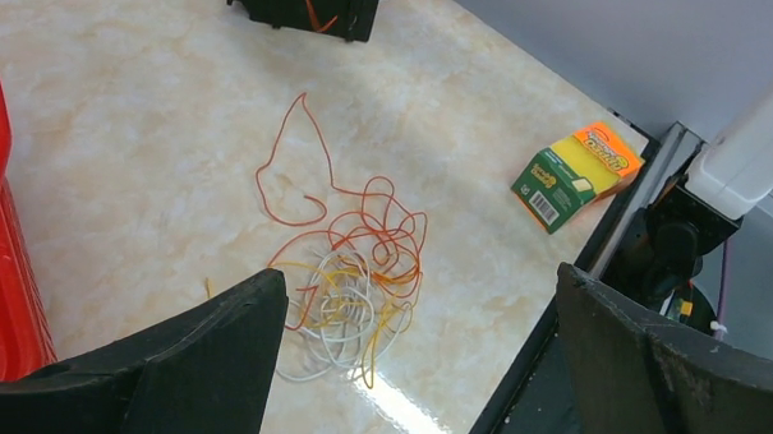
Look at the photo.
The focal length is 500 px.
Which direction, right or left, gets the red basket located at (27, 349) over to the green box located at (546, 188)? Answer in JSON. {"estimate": "right"}
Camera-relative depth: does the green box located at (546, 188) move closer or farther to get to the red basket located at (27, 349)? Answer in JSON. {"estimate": "closer"}
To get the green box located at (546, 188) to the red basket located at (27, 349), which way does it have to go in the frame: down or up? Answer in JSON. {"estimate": "down"}
